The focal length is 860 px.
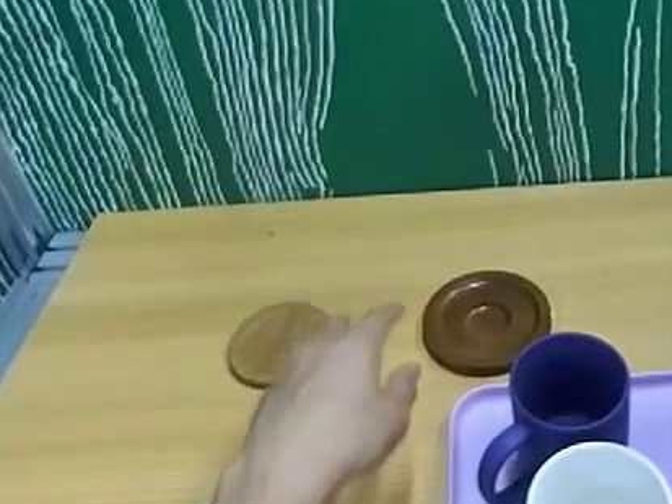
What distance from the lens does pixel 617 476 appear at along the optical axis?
1.576 ft

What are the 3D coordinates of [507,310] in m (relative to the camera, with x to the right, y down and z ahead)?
(0.144, 0.050, 0.724)

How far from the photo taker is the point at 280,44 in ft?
2.598

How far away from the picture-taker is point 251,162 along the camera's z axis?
0.896 m

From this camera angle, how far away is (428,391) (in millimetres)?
687

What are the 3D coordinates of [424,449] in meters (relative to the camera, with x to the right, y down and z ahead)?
(0.067, 0.145, 0.656)

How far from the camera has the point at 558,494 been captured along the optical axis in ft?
1.585

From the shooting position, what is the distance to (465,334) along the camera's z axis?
0.719m

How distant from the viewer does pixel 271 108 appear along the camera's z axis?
2.770 ft

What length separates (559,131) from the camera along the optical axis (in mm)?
814

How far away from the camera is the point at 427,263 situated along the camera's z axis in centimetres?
82.4
